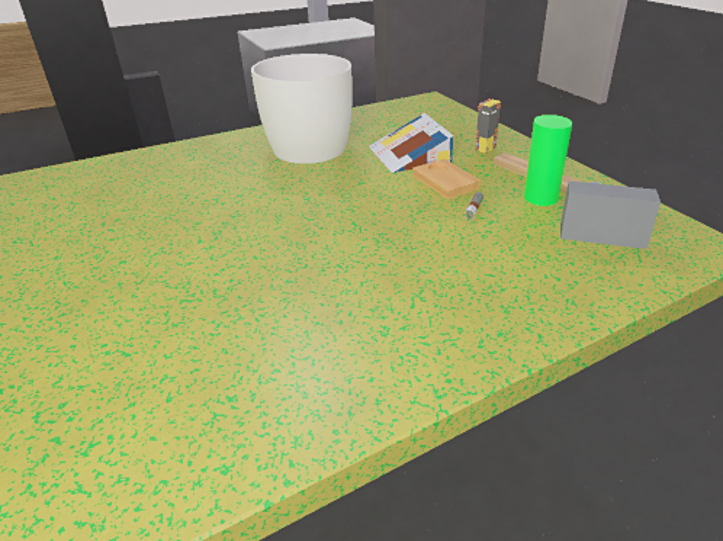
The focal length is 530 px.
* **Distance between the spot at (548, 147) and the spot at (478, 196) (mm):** 88 millimeters
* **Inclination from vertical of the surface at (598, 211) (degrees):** 0°
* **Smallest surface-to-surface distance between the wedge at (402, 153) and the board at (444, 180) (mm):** 9 millimeters
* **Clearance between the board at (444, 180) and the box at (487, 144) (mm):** 66 millimeters
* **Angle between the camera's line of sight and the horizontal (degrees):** 37°
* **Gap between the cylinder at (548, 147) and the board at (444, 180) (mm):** 50 millimeters
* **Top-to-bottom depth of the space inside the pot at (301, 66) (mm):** 104 millimeters
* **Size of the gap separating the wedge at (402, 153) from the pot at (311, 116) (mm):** 30 millimeters
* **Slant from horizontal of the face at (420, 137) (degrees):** 24°
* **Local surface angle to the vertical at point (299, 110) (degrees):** 3°
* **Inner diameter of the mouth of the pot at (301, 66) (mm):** 114 millimeters
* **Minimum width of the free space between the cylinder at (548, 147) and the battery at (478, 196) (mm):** 47 millimeters
